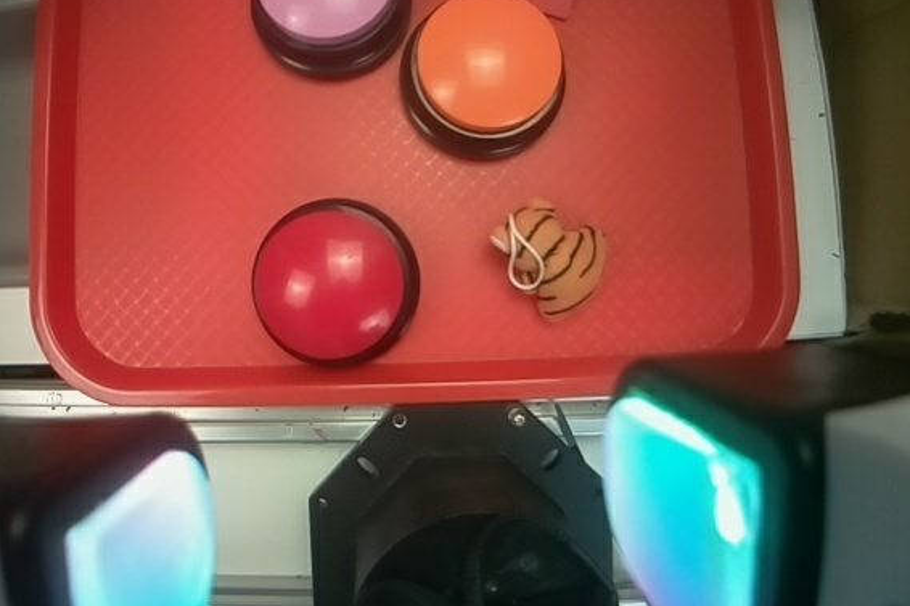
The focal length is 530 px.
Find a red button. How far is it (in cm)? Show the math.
Location: (335, 280)
Endpoints: (335, 200), (335, 365)
Size in pixels = 365 - 200 = 165 px
Actual size ≈ 8.2 cm
Distance = focal length × actual size / size in pixels = 530 × 8.2 / 165 = 26.3 cm
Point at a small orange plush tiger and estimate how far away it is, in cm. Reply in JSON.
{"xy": [553, 261], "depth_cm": 24.9}
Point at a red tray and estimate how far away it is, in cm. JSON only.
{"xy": [145, 166], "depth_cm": 28.3}
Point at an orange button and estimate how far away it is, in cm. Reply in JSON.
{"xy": [486, 65], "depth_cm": 24.7}
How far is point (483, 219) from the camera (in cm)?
28.2
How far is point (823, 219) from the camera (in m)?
0.283
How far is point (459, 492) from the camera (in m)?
0.224
